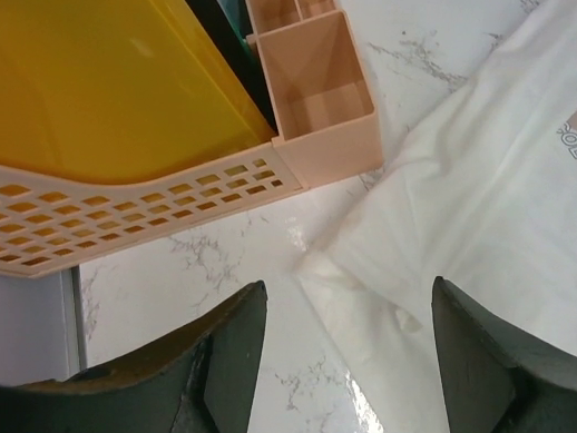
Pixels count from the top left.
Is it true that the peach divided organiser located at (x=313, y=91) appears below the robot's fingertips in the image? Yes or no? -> No.
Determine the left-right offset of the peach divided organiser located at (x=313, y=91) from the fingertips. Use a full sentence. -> Laterally, the peach divided organiser located at (x=313, y=91) lies away from the gripper tips by 31 mm left.
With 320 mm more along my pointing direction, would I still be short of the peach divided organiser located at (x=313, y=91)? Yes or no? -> No
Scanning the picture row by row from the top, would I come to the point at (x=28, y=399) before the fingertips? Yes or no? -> No.
